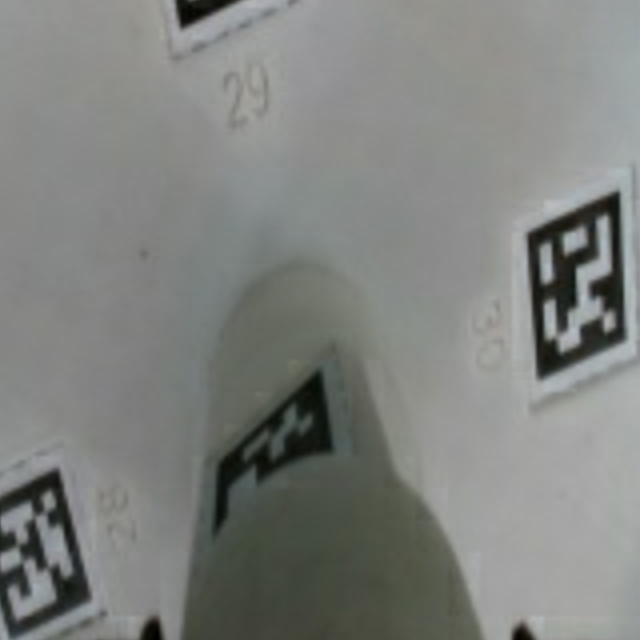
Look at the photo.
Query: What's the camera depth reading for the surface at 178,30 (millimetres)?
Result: 123 mm
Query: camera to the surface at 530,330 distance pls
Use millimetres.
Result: 143 mm
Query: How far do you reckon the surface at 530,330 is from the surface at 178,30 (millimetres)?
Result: 84 mm
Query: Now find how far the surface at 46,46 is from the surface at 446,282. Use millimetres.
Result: 86 mm
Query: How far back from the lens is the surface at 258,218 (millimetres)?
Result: 131 mm
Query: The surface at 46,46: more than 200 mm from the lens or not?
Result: nope
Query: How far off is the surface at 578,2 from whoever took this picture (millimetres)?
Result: 130 mm
